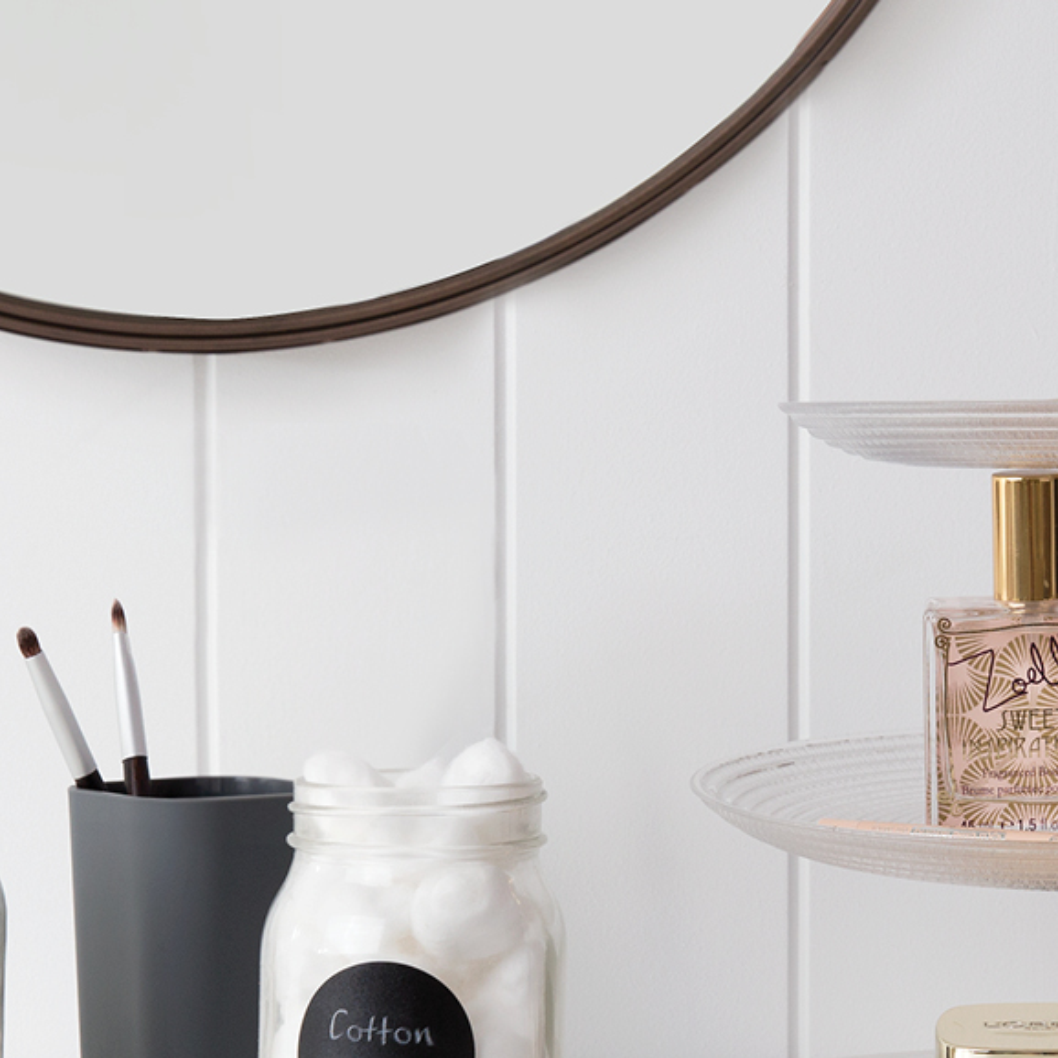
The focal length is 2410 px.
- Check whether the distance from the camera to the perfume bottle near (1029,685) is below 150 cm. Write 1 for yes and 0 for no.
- 1
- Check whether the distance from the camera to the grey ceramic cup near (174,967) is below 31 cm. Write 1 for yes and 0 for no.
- 0
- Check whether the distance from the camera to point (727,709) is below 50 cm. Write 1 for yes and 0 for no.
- 0
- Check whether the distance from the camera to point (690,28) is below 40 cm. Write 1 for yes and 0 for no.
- 0
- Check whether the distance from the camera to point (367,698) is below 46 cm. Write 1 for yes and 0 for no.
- 0
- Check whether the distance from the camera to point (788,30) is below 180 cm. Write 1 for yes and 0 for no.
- 1
